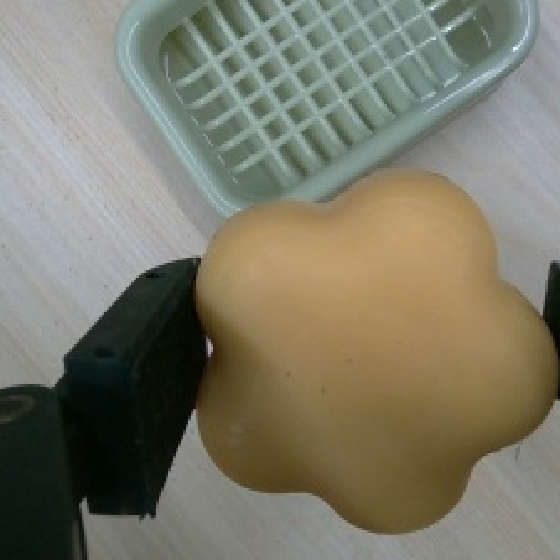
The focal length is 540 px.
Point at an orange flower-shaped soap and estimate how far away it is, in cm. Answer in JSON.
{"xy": [380, 377], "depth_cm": 7.6}
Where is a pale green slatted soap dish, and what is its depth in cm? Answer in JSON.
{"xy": [298, 65], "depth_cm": 18.4}
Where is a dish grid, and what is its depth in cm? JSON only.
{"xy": [325, 45], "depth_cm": 18.4}
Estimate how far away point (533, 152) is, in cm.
20.1
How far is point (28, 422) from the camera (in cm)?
6.3
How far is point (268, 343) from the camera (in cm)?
7.5
